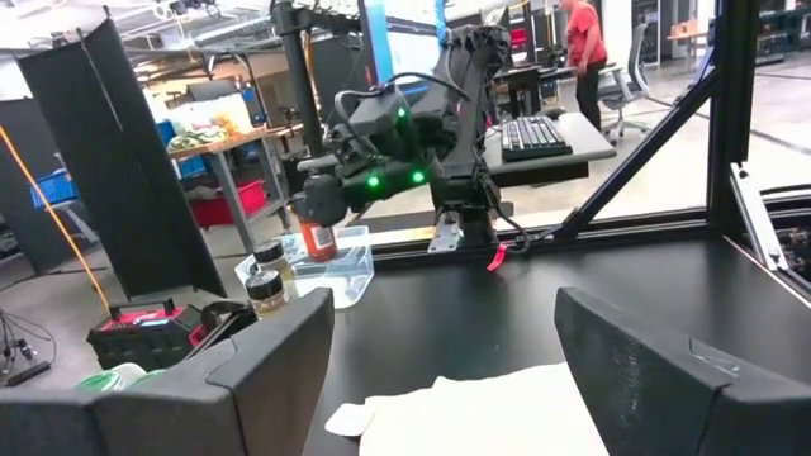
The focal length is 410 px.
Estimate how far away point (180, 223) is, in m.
2.641
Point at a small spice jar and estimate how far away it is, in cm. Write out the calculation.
Pixel: (262, 285)
Edge pixels: (249, 299), (283, 282)
Size in pixels = √((283 − 249)² + (299 − 282)²) = 38 px
True size ≈ 4.6 cm
Depth = focal length × true size / size in pixels = 410 × 4.6 / 38 = 49.6 cm
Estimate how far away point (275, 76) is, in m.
5.124
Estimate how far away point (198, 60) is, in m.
5.044
